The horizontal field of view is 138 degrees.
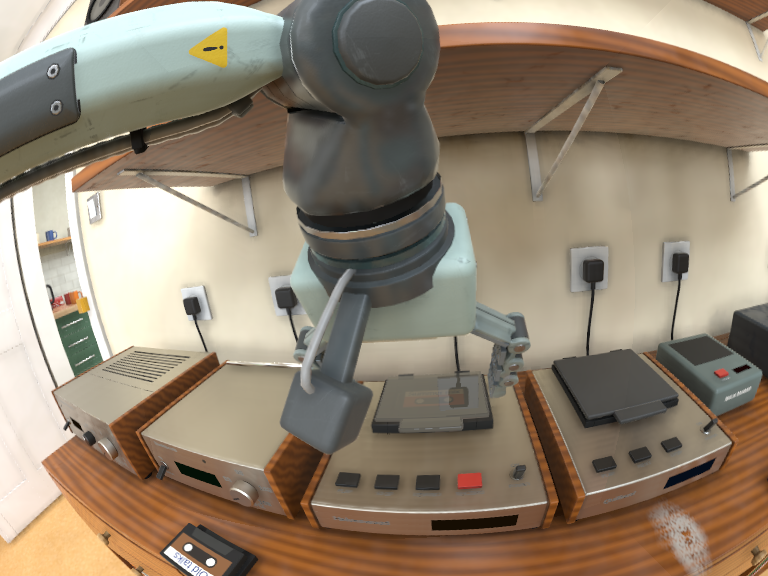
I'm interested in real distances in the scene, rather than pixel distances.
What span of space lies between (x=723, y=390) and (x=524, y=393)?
355mm

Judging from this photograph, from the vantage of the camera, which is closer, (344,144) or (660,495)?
(344,144)

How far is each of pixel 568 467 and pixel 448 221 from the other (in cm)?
31.2

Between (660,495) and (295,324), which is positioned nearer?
(660,495)

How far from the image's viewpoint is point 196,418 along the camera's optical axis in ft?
1.27

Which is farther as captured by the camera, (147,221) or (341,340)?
(147,221)

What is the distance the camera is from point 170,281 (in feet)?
2.25

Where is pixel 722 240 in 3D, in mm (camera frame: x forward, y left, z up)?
(430, -779, 109)

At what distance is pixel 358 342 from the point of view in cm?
11.9

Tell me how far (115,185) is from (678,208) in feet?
3.32

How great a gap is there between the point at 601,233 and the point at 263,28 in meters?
0.62

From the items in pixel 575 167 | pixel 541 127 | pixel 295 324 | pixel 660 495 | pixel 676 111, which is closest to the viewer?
pixel 660 495

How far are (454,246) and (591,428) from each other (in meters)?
0.36

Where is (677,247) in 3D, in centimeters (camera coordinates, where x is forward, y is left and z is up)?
(45.8, -60.5, 8.4)

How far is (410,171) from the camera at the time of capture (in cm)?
9.7

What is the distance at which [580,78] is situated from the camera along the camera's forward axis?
0.732 feet

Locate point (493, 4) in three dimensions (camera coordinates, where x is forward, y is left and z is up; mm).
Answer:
(412, -209, 540)

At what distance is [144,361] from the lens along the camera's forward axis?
562 millimetres

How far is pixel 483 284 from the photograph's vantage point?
1.846 feet

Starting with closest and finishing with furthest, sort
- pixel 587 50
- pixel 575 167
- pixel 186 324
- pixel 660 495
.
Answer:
pixel 587 50, pixel 660 495, pixel 575 167, pixel 186 324

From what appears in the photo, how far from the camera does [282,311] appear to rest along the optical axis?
2.088 ft

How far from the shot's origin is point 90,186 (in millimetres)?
292

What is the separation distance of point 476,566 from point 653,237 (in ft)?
2.09
